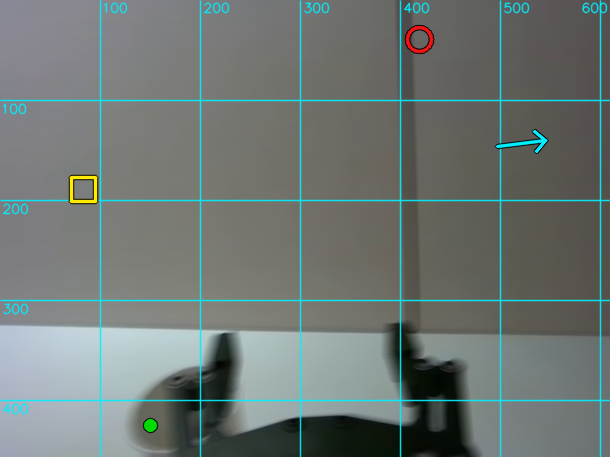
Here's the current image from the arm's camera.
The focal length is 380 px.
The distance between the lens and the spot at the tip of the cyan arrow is 387 mm.
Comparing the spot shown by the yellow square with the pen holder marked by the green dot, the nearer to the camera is the pen holder marked by the green dot.
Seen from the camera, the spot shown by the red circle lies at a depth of 367 mm.
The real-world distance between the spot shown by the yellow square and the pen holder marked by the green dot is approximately 355 mm.
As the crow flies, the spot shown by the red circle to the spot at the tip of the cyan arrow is 168 mm.
